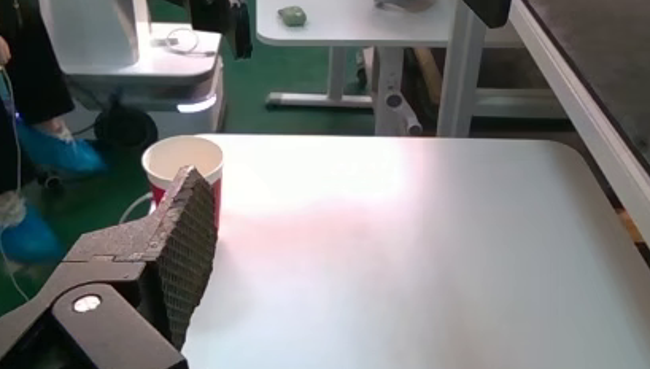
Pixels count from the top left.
Prompt: So how far is point [236, 116] from point [228, 150] in millimetres? Roughly is fine.
Response: 1504

Prompt: So how far is point [313, 361] from point [625, 166] in millimetres? Roughly is fine.
Response: 312

Prompt: So how far is point [626, 248] from point [70, 24] in millimetres? Roughly is fine.
Response: 1728

Prompt: What's the front-to-back distance from point [70, 24] to point [236, 116], relative to the camera in millimetres? Roughly is fine.
Response: 382

